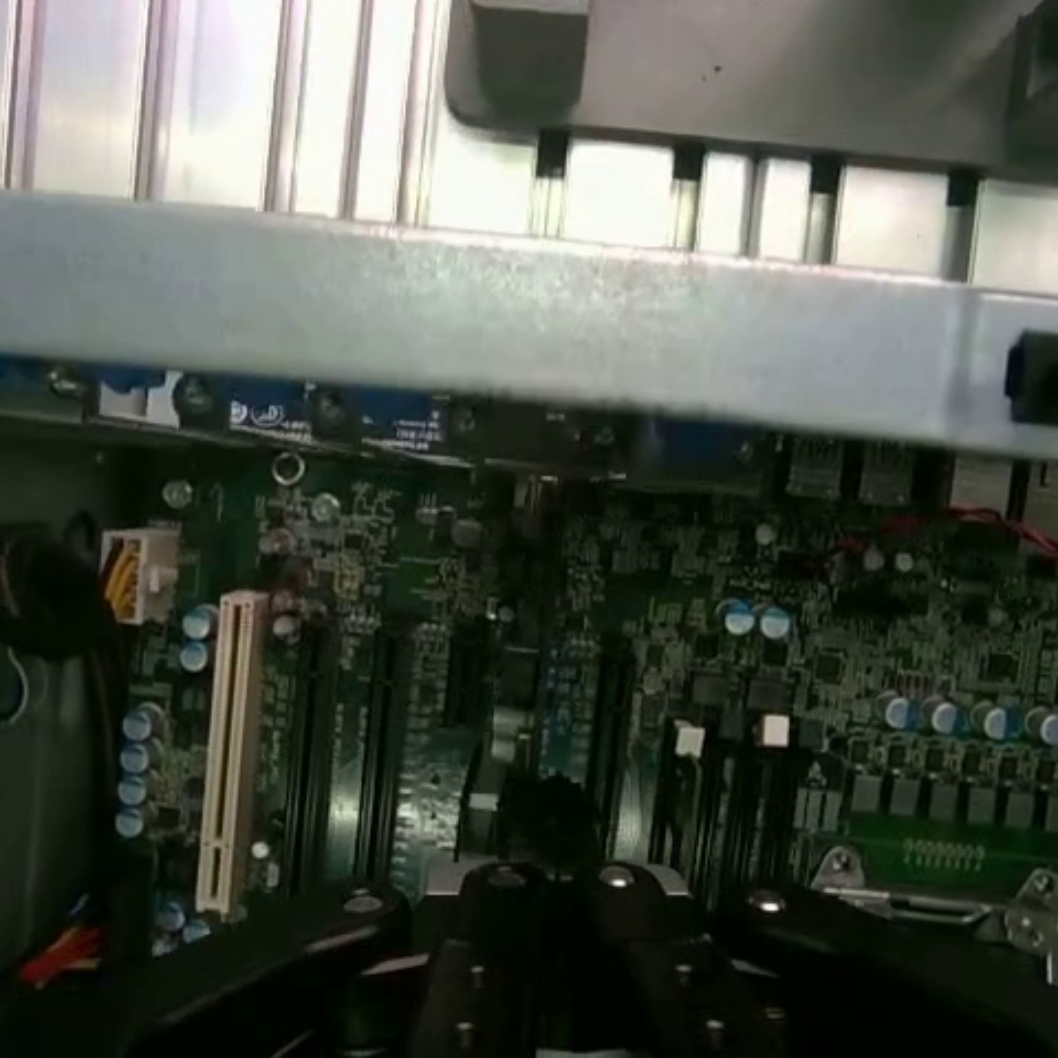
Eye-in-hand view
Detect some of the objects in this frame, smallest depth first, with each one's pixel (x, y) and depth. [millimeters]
- white PCI slot: [236, 682]; 231 mm
- blue silver capacitor: [739, 618]; 232 mm
- blue silver capacitor: [195, 657]; 234 mm
- blue silver capacitor: [199, 622]; 234 mm
- blue silver capacitor: [146, 719]; 235 mm
- blue silver capacitor: [131, 790]; 235 mm
- blue silver capacitor: [137, 759]; 235 mm
- black memory slot: [611, 713]; 236 mm
- black memory slot: [708, 801]; 236 mm
- black memory slot: [666, 799]; 237 mm
- black memory slot: [466, 704]; 239 mm
- blue silver capacitor: [170, 918]; 240 mm
- black memory slot: [314, 708]; 240 mm
- black memory slot: [384, 732]; 240 mm

